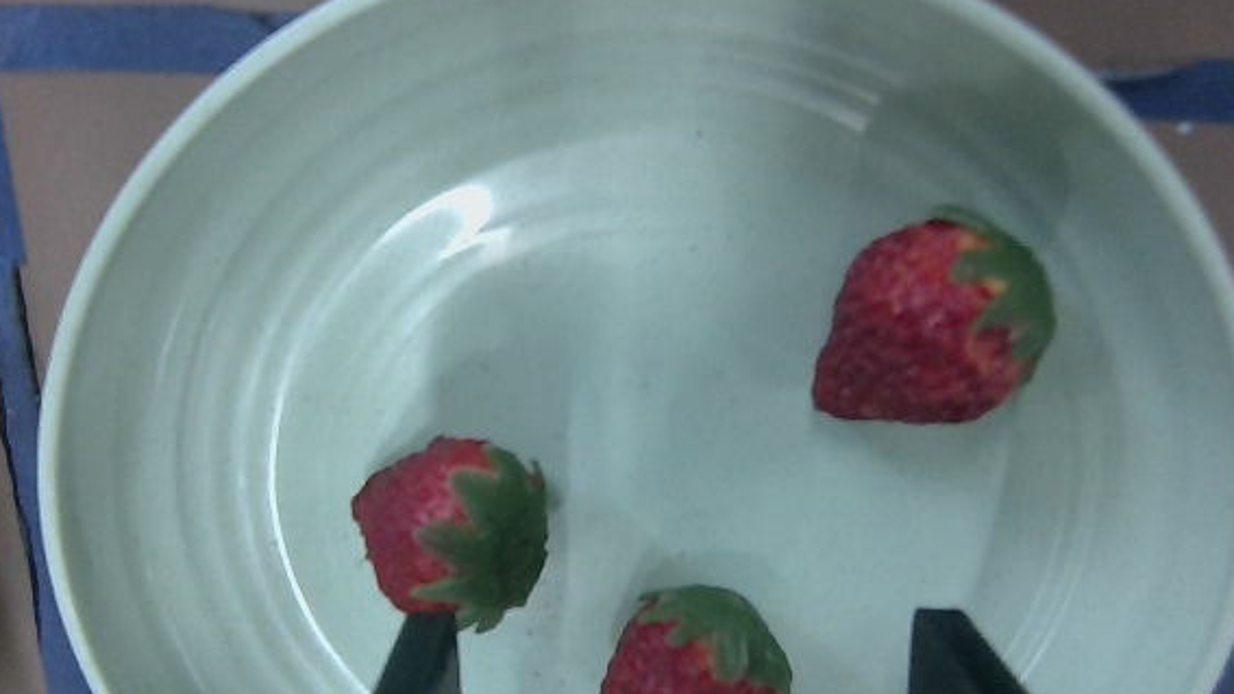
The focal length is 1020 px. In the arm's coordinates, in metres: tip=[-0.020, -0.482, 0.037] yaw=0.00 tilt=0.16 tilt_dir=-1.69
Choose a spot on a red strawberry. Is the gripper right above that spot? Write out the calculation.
Red strawberry: at (697, 675)
Spot straight below the gripper: (680, 557)
Gap right in the image: about 0.003 m
Gap up in the image: about -0.013 m
Image right, in the arm's axes = (cos(yaw), sin(yaw)) = (cos(0.00), sin(0.00)) = (1.000, 0.000)
Image up, in the arm's axes = (-sin(yaw), cos(yaw)) = (0.000, 1.000)
Move = gap right * image right + gap up * image up = 0.003 * (1.000, 0.000) + (-0.013) * (0.000, 1.000) = (0.003, -0.013) m
Goal = tip + move = (-0.020, -0.482) + (0.003, -0.013) = (-0.017, -0.495) m
Distance to move = sqrt(0.003^2 + (-0.013)^2) = 0.013 m
Lined up (within 0.02 m)? 0.013 < 0.02, so yes
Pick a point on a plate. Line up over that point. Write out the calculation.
Plate: at (543, 196)
Spot straight below the gripper: (680, 557)
Gap right in the image: about -0.022 m
Gap up in the image: about 0.066 m
Image right, in the arm's axes = (cos(yaw), sin(yaw)) = (cos(0.00), sin(0.00)) = (1.000, 0.000)
Image up, in the arm's axes = (-sin(yaw), cos(yaw)) = (0.000, 1.000)
Move = gap right * image right + gap up * image up = -0.022 * (1.000, 0.000) + 0.066 * (0.000, 1.000) = (-0.022, 0.066) m
Goal = tip + move = (-0.020, -0.482) + (-0.022, 0.066) = (-0.042, -0.416) m
Distance to move = sqrt((-0.022)^2 + 0.066^2) = 0.070 m
Lined up before the move (within 0.02 m)? 0.070 >= 0.02, so no
